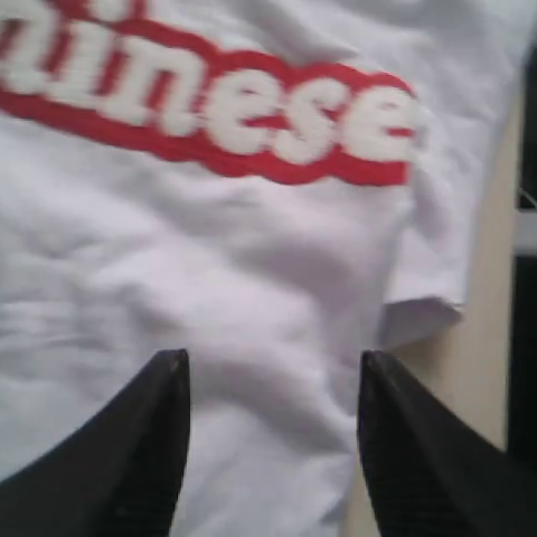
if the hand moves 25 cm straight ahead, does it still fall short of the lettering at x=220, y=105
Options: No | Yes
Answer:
No
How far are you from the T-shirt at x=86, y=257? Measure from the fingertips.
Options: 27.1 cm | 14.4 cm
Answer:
14.4 cm
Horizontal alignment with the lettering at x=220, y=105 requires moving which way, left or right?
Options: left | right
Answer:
left
